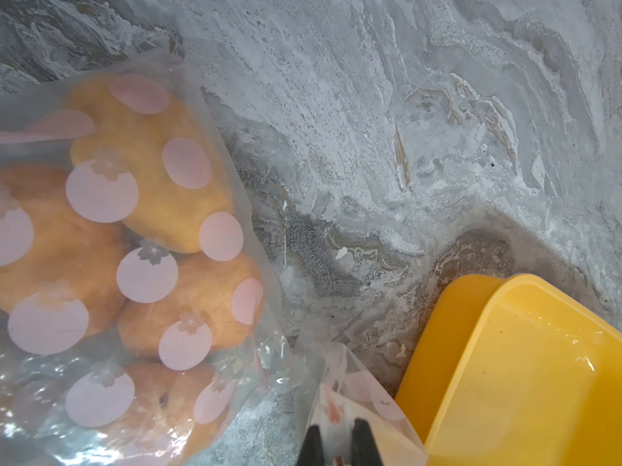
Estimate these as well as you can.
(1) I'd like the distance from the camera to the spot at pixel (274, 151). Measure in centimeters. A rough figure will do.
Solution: Around 24 cm
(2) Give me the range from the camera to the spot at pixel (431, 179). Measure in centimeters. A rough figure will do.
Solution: Around 29 cm
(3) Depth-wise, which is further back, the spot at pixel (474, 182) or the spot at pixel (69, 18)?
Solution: The spot at pixel (474, 182)
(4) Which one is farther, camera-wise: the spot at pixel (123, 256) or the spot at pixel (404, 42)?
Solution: The spot at pixel (404, 42)
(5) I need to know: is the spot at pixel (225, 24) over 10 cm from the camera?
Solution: Yes
